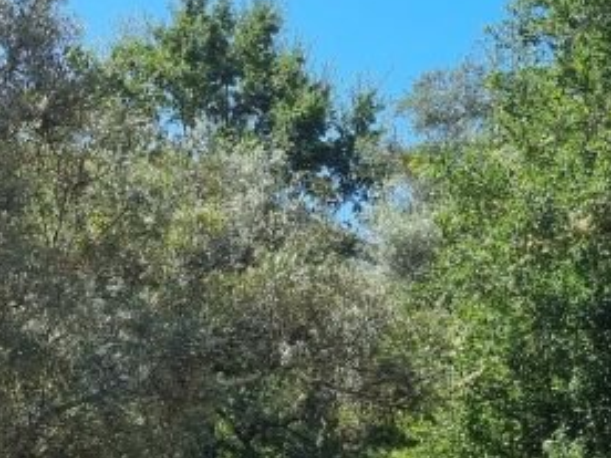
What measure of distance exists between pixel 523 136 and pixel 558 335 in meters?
2.22

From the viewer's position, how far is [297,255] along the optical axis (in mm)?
22422

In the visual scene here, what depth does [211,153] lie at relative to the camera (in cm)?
2548

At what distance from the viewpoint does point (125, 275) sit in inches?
427

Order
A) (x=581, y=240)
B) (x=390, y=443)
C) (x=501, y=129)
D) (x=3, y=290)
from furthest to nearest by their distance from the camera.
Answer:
1. (x=390, y=443)
2. (x=501, y=129)
3. (x=581, y=240)
4. (x=3, y=290)

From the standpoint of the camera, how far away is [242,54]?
41.4 m

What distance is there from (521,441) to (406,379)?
392 inches

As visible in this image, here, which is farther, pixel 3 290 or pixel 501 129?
pixel 501 129

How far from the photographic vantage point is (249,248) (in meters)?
22.1

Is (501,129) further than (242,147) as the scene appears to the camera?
No

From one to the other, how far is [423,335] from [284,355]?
2.18 meters

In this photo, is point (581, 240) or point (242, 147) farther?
point (242, 147)

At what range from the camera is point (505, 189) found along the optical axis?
14.5m

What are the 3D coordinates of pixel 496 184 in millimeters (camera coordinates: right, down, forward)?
(1820, -426, 14658)

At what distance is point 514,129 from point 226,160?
34.5 ft

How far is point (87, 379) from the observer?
9.29 meters

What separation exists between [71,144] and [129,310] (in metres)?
2.09

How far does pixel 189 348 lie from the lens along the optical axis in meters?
10.1

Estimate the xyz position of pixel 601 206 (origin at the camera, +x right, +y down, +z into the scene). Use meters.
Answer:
(2.47, -0.18, 12.98)

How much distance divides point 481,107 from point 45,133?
26.4 m

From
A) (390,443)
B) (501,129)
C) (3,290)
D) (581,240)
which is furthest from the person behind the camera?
(390,443)

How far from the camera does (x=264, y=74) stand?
41473mm

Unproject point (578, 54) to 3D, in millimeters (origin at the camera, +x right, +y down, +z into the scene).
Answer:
(2526, -1653, 14422)
